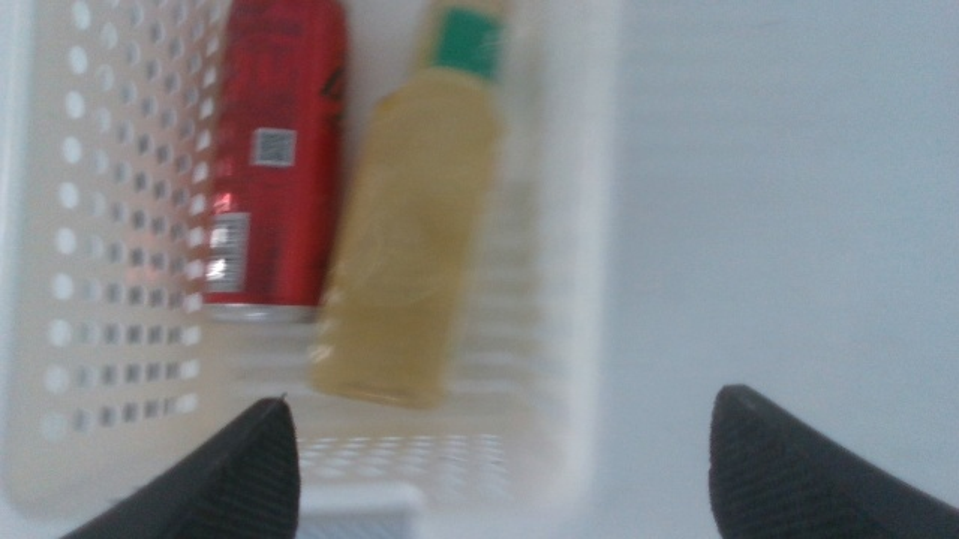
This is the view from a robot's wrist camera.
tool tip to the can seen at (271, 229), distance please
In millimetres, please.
~185 mm.

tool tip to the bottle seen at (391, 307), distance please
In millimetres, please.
~159 mm.

